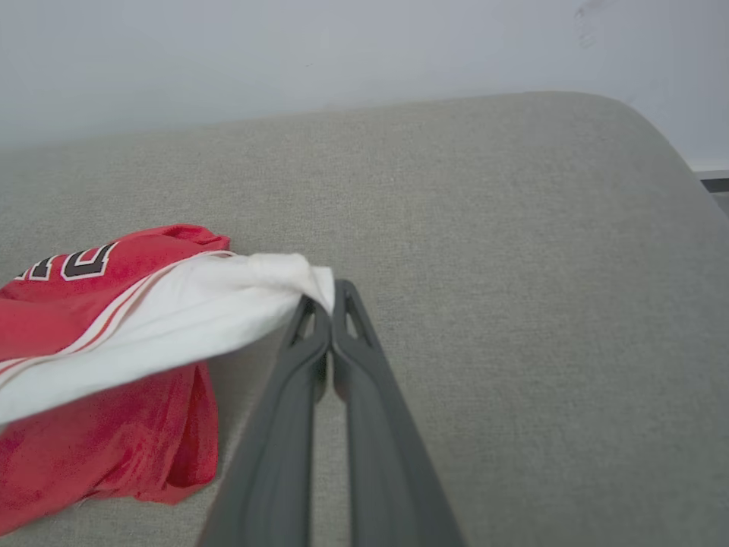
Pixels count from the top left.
Input: Say the depth of point x=69, y=494. Round it. Use a full sentence.
Output: Point x=69, y=494 lies at roughly 0.19 m from the camera.
Input: Which sits further from the lens, point x=16, y=155 or point x=156, y=205? Use a full sentence.
Output: Of the pair point x=156, y=205 and point x=16, y=155, the one farther out is point x=16, y=155.
Input: which one closer to camera, point x=545, y=269 or point x=505, y=120? Use a full sentence.
Output: Point x=545, y=269 and point x=505, y=120 differ in depth, and the closer of them is point x=545, y=269.
Input: Which is more close to camera, point x=666, y=63 or point x=680, y=247? Use a full sentence.
Output: In the depth comparison of point x=666, y=63 and point x=680, y=247, the closer one is point x=680, y=247.
